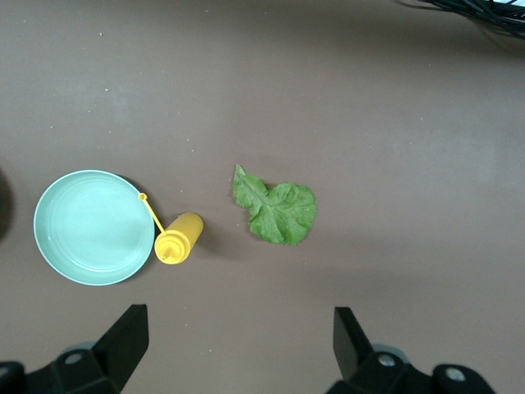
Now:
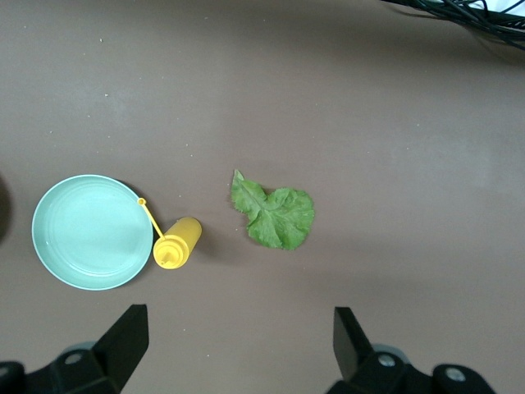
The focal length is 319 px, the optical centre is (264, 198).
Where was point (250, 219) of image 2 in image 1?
[252, 214]
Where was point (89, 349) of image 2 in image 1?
on the gripper
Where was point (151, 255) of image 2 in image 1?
[152, 251]
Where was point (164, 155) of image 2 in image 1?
[165, 150]
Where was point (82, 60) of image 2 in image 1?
[82, 54]
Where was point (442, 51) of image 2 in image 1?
[446, 43]
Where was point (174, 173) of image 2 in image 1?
[175, 168]
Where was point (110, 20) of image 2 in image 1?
[110, 14]
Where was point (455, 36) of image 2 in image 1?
[460, 28]
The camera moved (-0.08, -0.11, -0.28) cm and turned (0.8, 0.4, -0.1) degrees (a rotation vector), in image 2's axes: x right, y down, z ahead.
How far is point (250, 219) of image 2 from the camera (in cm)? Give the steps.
Match in image 1: (252, 214)
Lens distortion: small
Corrected for the turn = (252, 214) rotated by (-0.8, -0.4, 0.1) degrees = (250, 218)
Shift in y = 218 - 219 = -1 px, too small to triangulate
Estimated depth ≈ 56.3 cm
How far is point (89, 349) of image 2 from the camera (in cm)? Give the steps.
Match in image 1: it moves with the camera, so can't triangulate
Estimated depth ≈ 11.2 cm
